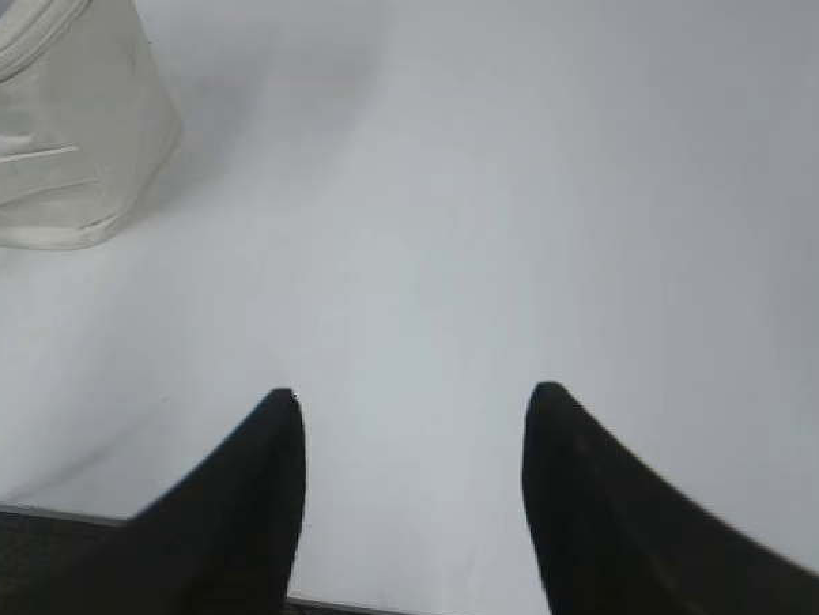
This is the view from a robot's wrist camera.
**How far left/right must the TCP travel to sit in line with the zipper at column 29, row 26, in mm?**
left: 175 mm

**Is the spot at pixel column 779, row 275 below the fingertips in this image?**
no

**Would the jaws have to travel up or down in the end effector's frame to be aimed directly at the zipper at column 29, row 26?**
up

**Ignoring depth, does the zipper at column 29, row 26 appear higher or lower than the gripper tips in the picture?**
higher

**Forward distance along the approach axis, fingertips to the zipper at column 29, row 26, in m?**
0.241 m

